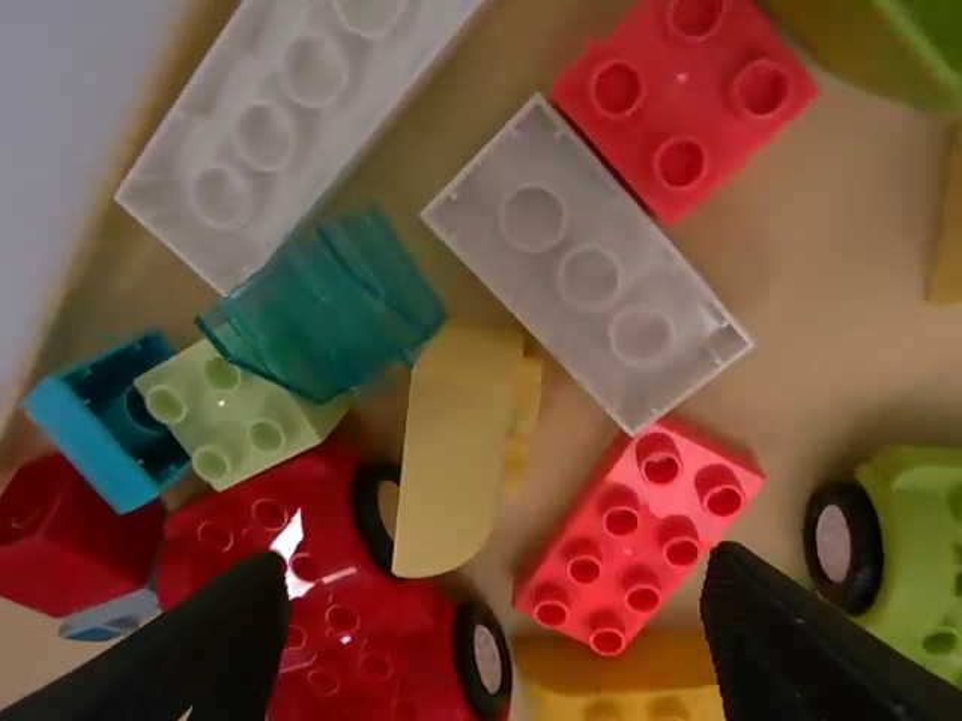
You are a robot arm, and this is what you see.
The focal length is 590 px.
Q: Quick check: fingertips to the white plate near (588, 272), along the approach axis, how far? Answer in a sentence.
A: The approach-axis offset between the TCP and the white plate is 1.7 in.
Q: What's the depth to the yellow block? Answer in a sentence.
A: Looking through the camera, the yellow block is about 5.9 in away.
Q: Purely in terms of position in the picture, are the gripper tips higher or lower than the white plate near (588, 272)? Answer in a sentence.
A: The gripper tips are lower in the picture.
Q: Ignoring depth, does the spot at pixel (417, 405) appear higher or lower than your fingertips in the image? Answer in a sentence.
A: The spot at pixel (417, 405) is higher in the image.
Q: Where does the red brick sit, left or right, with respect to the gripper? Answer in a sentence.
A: Relative to my fingers, the red brick is on my right.
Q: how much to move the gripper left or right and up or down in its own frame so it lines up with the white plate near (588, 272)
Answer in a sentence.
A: The in-plane displacement from the gripper axis to the white plate near (588, 272) amounts to 0.7 in right and 1.5 in up.
